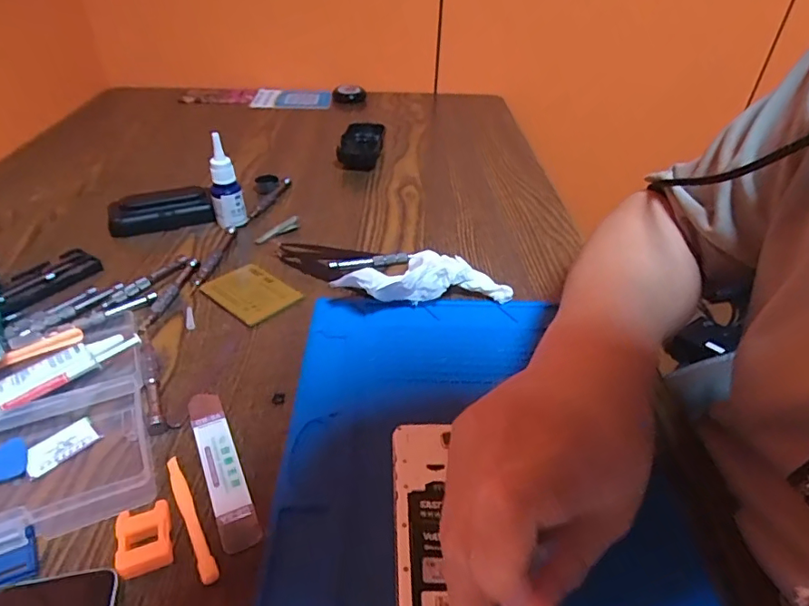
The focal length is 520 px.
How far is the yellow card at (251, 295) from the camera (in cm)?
44.9
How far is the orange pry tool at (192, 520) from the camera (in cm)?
28.5
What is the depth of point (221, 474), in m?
0.312
